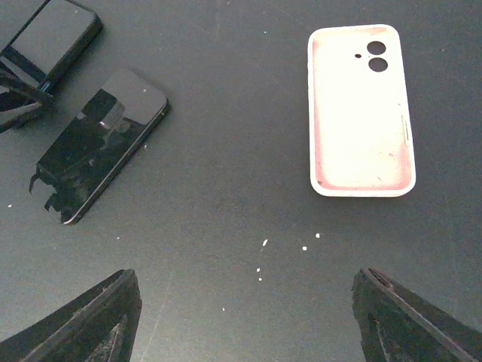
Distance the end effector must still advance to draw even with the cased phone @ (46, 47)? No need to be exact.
Close to 26 cm.
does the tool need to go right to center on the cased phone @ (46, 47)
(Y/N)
N.
